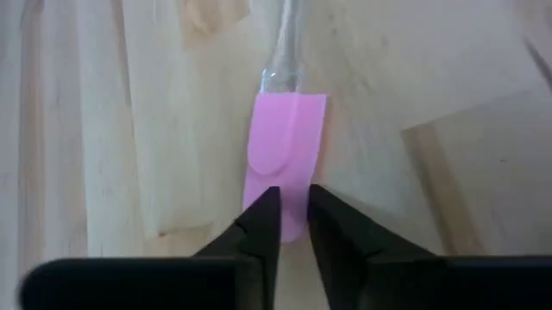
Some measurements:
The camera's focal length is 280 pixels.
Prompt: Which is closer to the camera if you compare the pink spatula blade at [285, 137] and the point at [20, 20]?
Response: Between the point at [20, 20] and the pink spatula blade at [285, 137], the nearer to the camera turns out to be the pink spatula blade at [285, 137].

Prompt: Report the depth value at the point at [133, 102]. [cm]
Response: The z-distance from the camera to the point at [133, 102] is 12.1 centimeters.

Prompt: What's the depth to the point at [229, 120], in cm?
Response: The point at [229, 120] appears at a camera distance of 9.7 centimeters.

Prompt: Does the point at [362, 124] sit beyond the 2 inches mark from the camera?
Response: Yes.

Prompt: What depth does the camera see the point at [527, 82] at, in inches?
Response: The point at [527, 82] lies at roughly 2.6 inches from the camera.

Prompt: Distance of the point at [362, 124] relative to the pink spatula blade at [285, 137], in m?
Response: The distance of the pink spatula blade at [285, 137] from the point at [362, 124] is about 0.024 meters.

